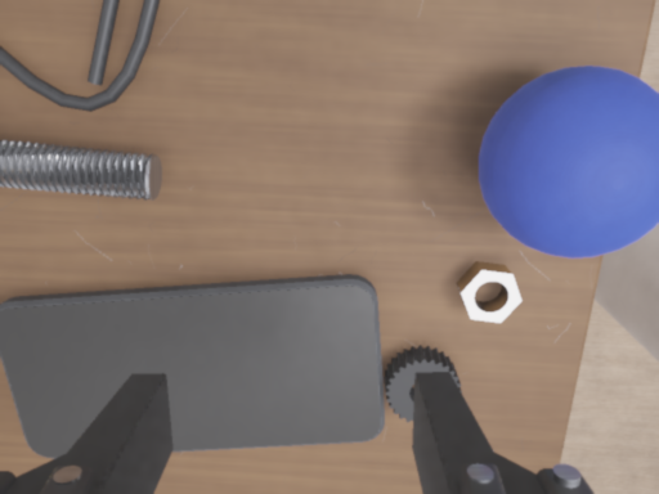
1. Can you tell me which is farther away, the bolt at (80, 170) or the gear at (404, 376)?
The gear is further away.
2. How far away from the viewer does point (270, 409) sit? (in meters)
Roughly 0.225 m.
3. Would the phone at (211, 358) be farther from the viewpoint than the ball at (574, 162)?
Yes
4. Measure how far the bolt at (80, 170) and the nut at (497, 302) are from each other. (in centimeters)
Straight line: 15.3 cm.
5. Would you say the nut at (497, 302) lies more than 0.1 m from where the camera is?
Yes
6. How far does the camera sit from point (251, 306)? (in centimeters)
Point (251, 306) sits about 21.1 cm away.
